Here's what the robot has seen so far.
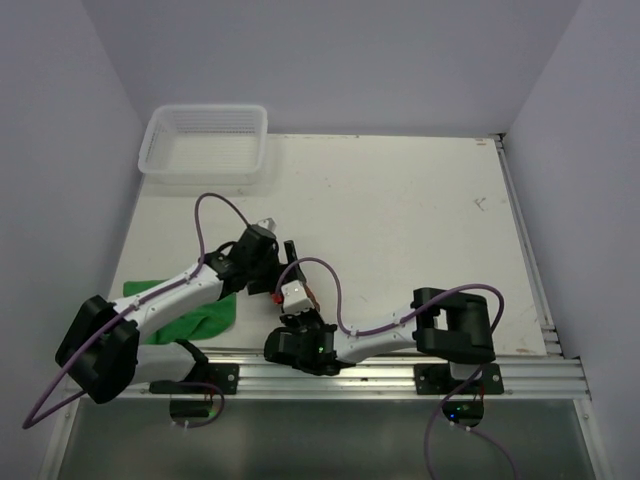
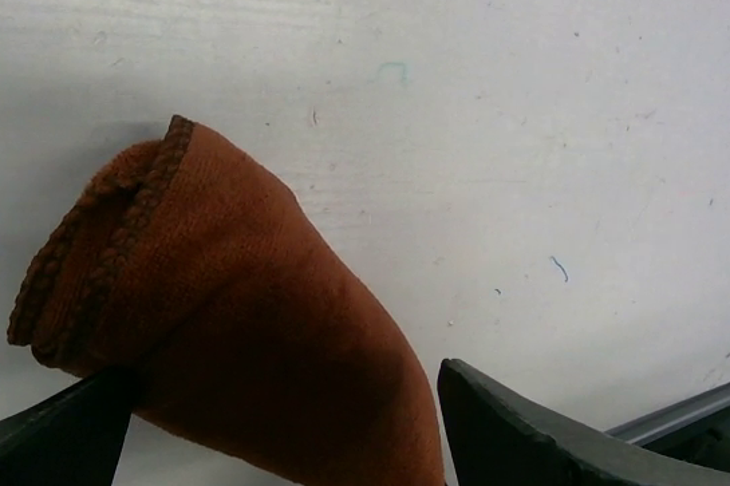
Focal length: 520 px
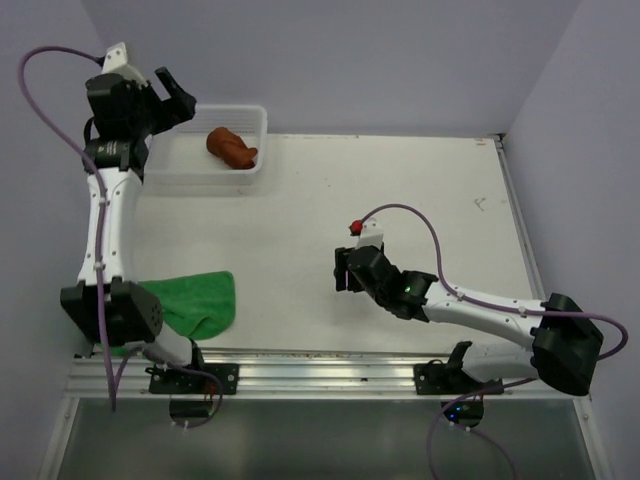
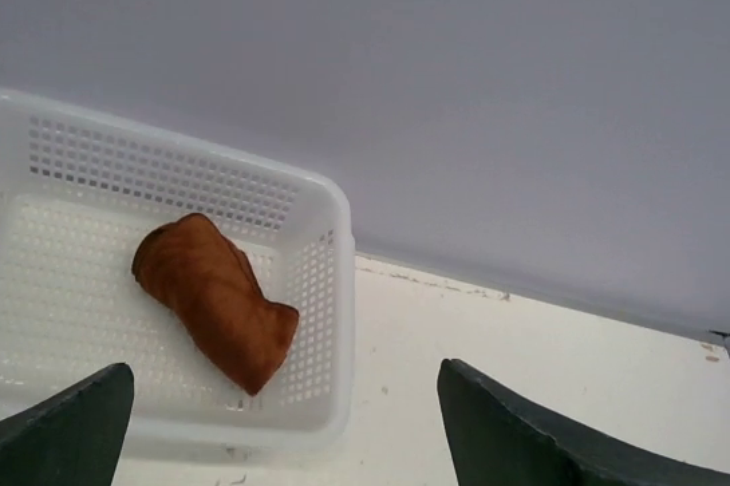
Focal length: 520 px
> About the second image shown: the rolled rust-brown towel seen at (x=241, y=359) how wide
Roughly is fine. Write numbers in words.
six centimetres
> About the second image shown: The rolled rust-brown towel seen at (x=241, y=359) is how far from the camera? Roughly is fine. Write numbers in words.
thirteen centimetres
